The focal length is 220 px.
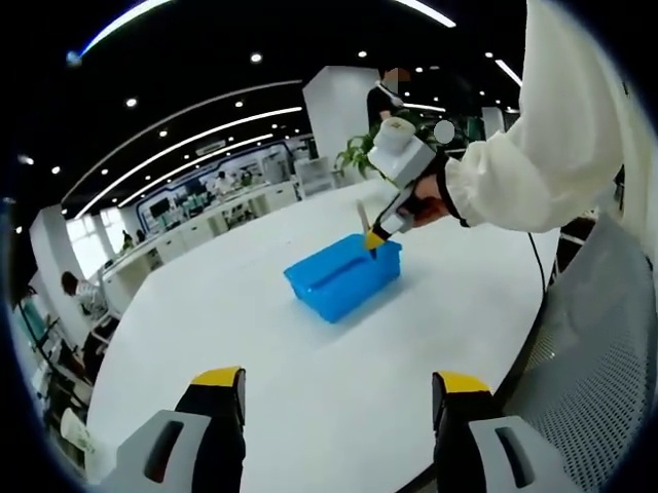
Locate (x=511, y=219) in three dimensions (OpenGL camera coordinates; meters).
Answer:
(0.179, 0.052, -0.175)

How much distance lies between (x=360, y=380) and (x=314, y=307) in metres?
0.134

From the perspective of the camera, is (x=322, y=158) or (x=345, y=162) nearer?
(x=345, y=162)

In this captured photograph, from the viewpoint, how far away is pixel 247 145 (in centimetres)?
456.4

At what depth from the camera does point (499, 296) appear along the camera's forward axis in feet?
0.844

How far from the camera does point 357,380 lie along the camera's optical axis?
212mm

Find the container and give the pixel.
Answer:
[344,278]

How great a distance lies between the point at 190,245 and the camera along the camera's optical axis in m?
2.137

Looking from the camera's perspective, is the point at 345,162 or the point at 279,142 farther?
the point at 279,142

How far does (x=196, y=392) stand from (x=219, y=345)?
0.890ft

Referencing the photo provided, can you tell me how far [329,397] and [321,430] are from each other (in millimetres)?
39

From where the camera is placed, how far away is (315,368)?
9.33 inches

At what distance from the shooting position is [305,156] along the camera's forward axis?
5.177 metres

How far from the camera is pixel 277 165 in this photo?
3005 millimetres

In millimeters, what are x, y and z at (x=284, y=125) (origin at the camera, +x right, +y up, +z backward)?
(-1501, 3668, -4590)

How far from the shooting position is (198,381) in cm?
7.7

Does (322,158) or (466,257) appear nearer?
(466,257)

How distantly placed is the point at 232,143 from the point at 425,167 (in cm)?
583.9
